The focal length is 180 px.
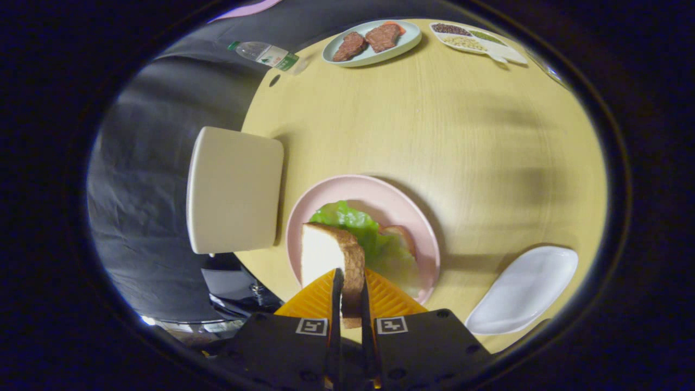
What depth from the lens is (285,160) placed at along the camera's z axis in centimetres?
31.1

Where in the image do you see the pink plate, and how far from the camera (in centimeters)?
(369, 190), 19.1 centimeters

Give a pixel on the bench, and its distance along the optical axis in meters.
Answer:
(434, 119), 0.165 meters

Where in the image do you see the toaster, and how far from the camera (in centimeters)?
[233,190], 23.2 centimeters

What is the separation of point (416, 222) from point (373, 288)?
0.083 metres

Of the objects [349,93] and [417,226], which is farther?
[349,93]

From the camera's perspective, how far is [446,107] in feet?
0.509

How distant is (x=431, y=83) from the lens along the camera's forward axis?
0.528 feet

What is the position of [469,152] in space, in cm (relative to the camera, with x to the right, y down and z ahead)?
(12.0, -5.9, 14.6)

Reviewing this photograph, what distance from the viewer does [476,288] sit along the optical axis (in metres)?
0.135

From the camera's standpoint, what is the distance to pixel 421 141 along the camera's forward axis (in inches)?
6.92

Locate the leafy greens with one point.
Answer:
(358,225)

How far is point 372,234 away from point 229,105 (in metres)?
0.906

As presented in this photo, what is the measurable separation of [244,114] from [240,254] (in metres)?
0.730

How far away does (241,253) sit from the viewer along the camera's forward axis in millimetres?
463

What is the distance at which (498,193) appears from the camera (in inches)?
5.14

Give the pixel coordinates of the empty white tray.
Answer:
(524, 290)

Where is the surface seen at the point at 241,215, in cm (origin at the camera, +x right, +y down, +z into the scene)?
(-18.2, 2.5, 25.1)

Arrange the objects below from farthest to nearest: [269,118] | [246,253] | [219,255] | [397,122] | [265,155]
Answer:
[219,255] > [246,253] > [269,118] > [265,155] > [397,122]

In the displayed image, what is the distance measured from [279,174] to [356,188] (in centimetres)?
17.6

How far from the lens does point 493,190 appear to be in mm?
133

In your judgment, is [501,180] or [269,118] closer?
[501,180]
